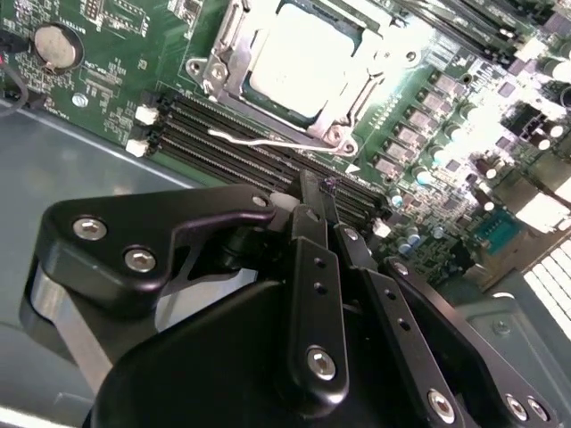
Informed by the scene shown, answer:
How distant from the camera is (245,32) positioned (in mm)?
167

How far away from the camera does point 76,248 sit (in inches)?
2.57

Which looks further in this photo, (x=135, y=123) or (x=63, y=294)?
(x=135, y=123)

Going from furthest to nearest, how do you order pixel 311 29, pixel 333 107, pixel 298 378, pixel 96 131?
pixel 96 131
pixel 333 107
pixel 311 29
pixel 298 378

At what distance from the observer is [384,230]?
0.688 ft

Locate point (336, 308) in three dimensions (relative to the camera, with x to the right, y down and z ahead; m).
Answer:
(0.012, 0.022, 0.079)

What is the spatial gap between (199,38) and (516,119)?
0.17 m

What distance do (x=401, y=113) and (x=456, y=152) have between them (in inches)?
1.61

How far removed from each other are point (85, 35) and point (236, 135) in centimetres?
9.0

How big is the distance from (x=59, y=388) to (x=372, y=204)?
17.6 centimetres

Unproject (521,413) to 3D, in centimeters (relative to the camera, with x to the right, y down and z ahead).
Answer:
(5.1, 4.4, 7.6)

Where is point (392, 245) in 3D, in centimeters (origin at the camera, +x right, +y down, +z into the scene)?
(7.3, 2.3, 23.8)

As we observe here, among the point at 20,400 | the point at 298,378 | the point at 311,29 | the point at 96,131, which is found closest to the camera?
the point at 298,378

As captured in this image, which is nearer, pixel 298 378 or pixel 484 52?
pixel 298 378

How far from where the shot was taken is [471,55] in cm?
17.3

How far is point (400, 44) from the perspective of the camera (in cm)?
17.0

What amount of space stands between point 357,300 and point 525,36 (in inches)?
5.73

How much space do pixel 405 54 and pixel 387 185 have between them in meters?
0.07

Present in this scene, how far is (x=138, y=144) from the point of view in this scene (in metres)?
0.19

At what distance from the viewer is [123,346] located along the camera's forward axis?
63 millimetres

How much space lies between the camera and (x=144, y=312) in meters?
0.07

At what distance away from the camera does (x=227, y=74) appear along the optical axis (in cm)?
17.8

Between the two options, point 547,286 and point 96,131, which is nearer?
point 547,286
